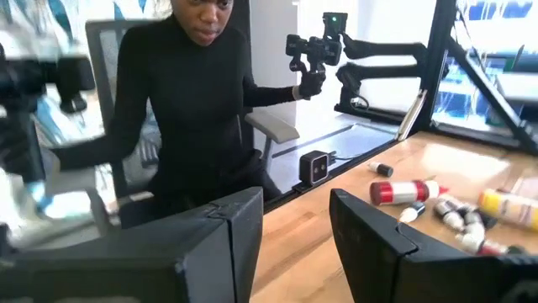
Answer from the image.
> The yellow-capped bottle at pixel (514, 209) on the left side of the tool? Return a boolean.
False
